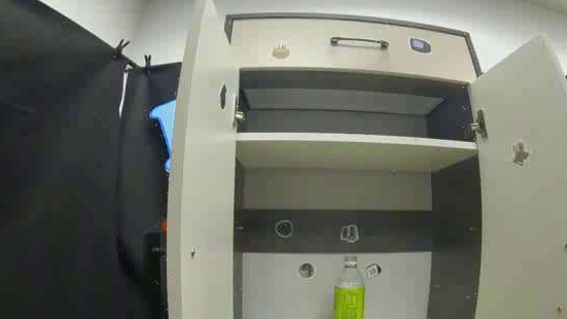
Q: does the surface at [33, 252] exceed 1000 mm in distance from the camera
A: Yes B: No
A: B
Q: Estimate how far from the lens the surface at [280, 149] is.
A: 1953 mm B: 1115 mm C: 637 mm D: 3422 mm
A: C
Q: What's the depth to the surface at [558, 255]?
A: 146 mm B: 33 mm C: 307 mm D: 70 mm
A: C
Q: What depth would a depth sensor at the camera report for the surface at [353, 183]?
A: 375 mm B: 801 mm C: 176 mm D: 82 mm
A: B
